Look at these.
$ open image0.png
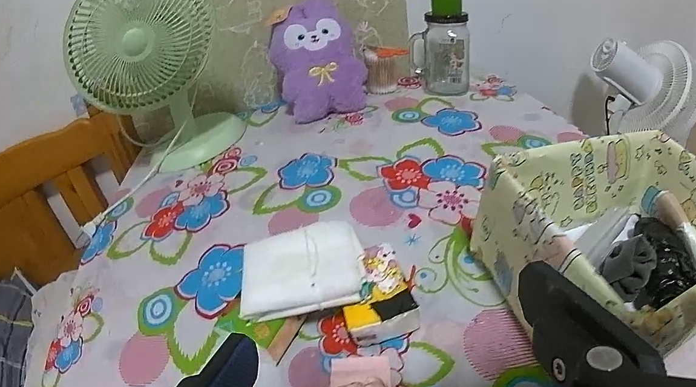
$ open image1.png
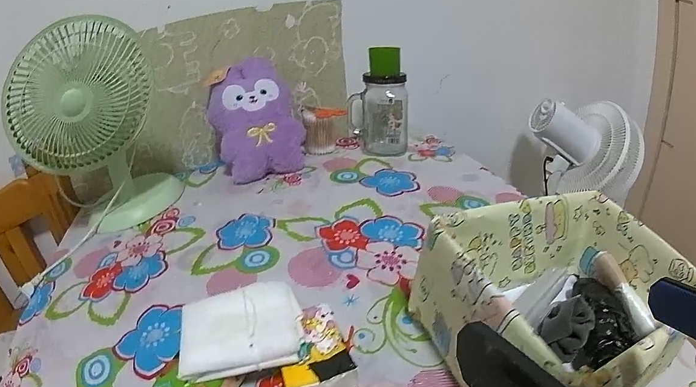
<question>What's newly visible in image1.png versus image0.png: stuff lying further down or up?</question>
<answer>up</answer>
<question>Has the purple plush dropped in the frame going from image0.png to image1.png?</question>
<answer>yes</answer>
